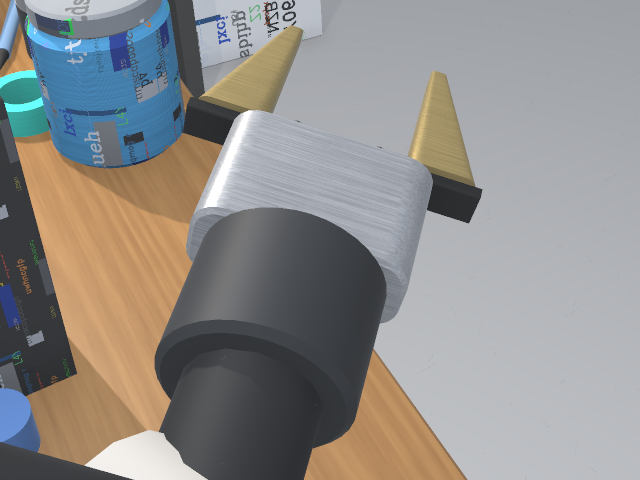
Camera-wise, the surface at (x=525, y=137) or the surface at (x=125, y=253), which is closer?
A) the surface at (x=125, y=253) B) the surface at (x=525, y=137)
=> A
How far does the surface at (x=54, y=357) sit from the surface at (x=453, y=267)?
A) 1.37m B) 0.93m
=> A
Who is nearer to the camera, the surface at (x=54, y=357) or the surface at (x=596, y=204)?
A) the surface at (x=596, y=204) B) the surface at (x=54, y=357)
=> B
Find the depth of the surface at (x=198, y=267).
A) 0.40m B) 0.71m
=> A
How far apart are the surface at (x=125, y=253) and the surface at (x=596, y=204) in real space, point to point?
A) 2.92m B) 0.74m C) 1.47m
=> C
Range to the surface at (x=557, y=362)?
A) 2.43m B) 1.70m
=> B
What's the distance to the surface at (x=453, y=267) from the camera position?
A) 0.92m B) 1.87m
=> B
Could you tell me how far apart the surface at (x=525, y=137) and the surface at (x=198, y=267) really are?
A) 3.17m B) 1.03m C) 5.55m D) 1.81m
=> D
